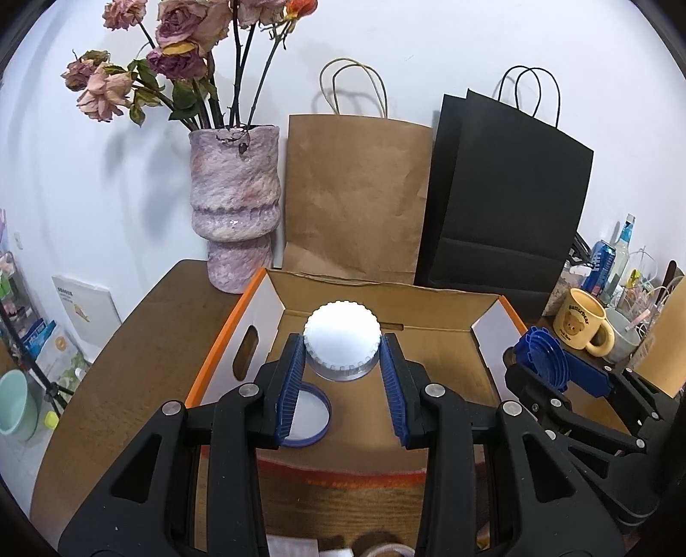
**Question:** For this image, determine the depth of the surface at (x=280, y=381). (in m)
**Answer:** About 0.076 metres

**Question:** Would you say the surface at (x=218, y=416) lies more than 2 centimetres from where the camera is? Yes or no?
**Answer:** Yes

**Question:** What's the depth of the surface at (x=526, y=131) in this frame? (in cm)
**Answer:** About 24.6 centimetres

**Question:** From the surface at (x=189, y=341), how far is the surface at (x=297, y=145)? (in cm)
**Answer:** About 29.7 centimetres

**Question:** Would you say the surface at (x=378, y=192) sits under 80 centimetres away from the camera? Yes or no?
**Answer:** Yes

